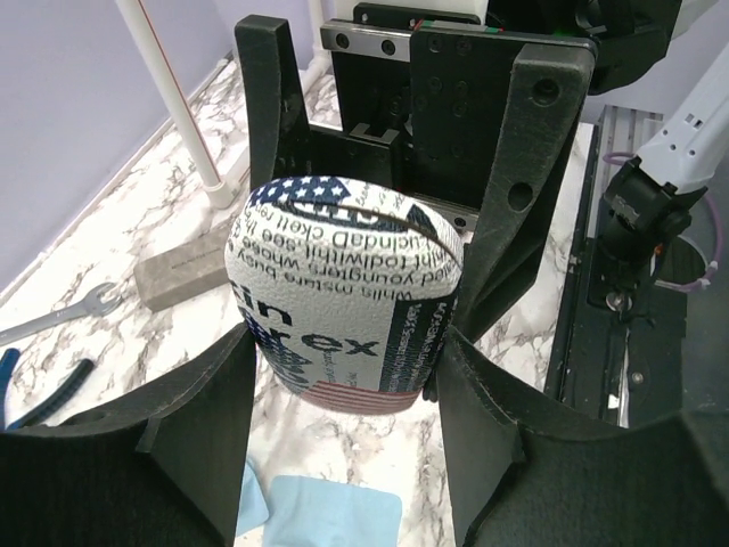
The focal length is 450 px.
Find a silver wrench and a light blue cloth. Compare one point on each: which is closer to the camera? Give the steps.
Silver wrench: at (92, 304), depth ≈ 60.0 cm
Light blue cloth: at (314, 512), depth ≈ 44.9 cm
Depths: 44.9 < 60.0
Closer to the camera: light blue cloth
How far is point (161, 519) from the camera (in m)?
0.07
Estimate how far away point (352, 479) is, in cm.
46.5
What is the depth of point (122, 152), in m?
0.75
